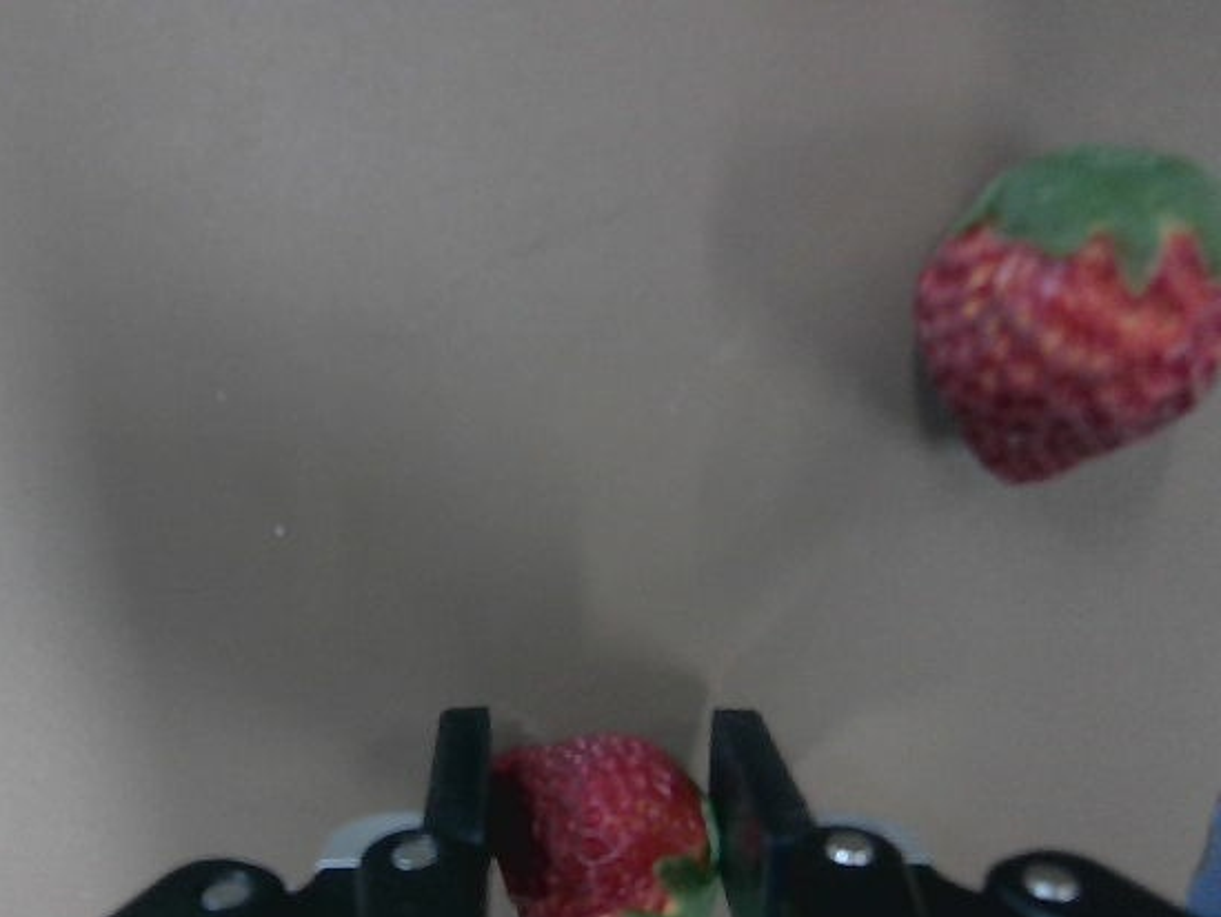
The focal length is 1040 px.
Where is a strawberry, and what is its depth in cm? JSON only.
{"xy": [1071, 294], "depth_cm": 10.3}
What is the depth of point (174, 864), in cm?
17.5
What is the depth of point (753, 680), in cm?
15.3
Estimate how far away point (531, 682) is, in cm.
15.6
